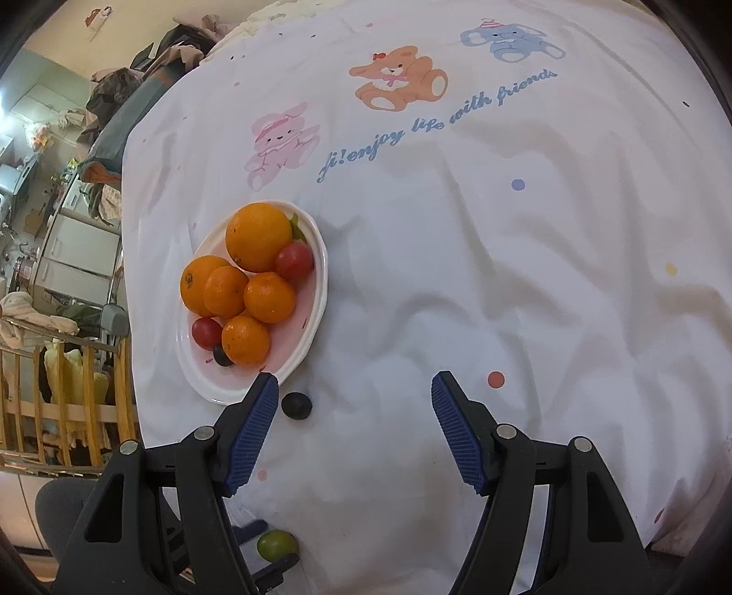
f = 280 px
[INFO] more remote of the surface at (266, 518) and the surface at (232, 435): the surface at (266, 518)
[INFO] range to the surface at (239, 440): 7.5 cm
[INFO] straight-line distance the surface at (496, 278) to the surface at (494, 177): 7.7 cm
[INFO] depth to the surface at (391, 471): 15.4 cm
